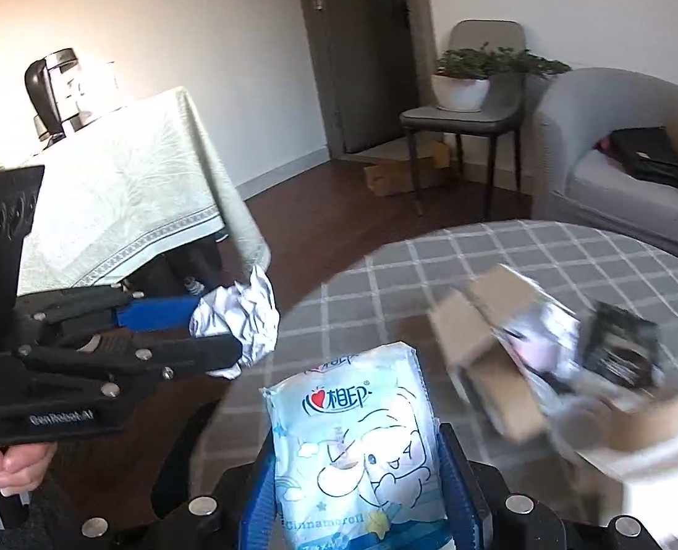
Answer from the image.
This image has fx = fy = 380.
[request] How far is it from the spot at (463, 302) over to the spot at (363, 35)?
[A] 258.0 centimetres [B] 390.4 centimetres
[reply] A
[request] the spot at (363, 35) or the spot at (429, 307) nearer to camera
[A] the spot at (429, 307) [B] the spot at (363, 35)
[reply] A
[request] Estimate the distance that separates the spot at (403, 284) and the spot at (429, 307).
[A] 3.5 centimetres [B] 15.3 centimetres [C] 7.3 centimetres [D] 1.7 centimetres
[reply] A
[request] Tell me how far it is between the spot at (135, 549) and the spot at (470, 155).
[A] 188.4 centimetres [B] 49.5 centimetres [C] 367.6 centimetres [D] 96.6 centimetres
[reply] A
[request] Identify whichever of the spot at (135, 549) and the spot at (408, 425) lies farther from the camera.
[A] the spot at (408, 425) [B] the spot at (135, 549)
[reply] A
[request] Is the spot at (403, 284) out past 20 centimetres from the camera?
[A] No [B] Yes
[reply] B
[request] How much distance separates the camera from the spot at (463, 302)?
[A] 12.7 centimetres [B] 21.6 centimetres [C] 7.5 centimetres
[reply] B
